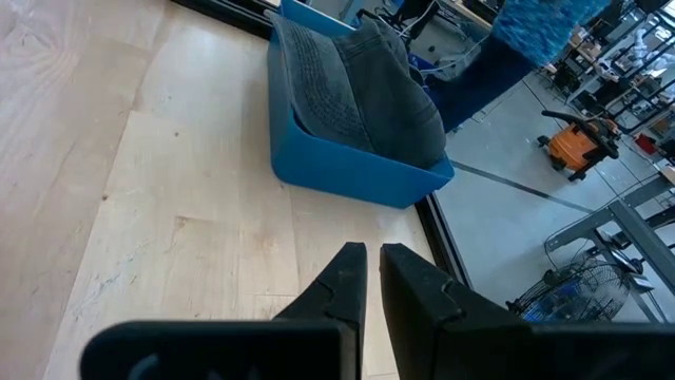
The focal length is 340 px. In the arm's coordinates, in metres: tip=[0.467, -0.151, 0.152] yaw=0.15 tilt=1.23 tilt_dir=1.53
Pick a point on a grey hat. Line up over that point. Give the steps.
Grey hat: at (353, 91)
Where the gripper would land: below the picture
Error right in the picture ≈ 0.044 m
Error up in the picture ≈ 0.288 m
Picture right, in the arm's axes = (cos(yaw), sin(yaw)) = (cos(0.15), sin(0.15)) = (0.989, 0.149)
Picture up, in the arm's axes = (-sin(yaw), cos(yaw)) = (-0.149, 0.989)
Move = error right × picture right + error up × picture up = 0.044 × (0.989, 0.149) + 0.288 × (-0.149, 0.989) = (0.001, 0.291) m
New position = tip + move = (0.467, -0.151) + (0.001, 0.291) = (0.468, 0.140) m
Length of the move = √(0.001² + 0.291²) = 0.291 m
Lined up before the move (within 0.02 m)? 0.291 ≥ 0.02, so no
